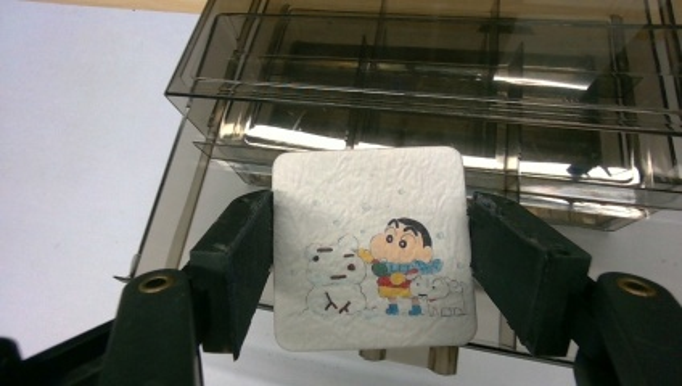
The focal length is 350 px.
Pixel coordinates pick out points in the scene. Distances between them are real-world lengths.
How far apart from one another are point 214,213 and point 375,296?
0.182m

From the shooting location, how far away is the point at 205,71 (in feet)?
0.535

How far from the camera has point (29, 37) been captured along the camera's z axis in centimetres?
34.0

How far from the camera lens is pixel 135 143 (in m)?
0.275

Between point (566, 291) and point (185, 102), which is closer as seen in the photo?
point (566, 291)

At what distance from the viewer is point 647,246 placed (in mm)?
198

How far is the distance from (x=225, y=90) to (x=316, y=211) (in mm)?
92

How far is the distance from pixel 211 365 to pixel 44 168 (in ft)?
0.709

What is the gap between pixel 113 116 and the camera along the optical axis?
289mm

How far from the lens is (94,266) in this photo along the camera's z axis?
241 millimetres

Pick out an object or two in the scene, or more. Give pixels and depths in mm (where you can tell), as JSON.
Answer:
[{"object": "smoked clear plastic box", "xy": [419, 73]}, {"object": "white square card", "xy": [359, 188], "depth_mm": 92}]

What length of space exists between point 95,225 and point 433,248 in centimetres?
25.9

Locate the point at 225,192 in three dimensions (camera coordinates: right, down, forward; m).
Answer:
(-0.081, -0.001, 0.248)

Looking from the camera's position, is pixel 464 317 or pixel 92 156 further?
pixel 92 156

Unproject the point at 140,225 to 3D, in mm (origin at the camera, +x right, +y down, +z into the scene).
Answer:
(-142, 23, 248)

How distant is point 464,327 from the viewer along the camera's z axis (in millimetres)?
86

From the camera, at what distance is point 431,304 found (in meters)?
0.087

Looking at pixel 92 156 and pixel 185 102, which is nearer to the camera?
pixel 185 102
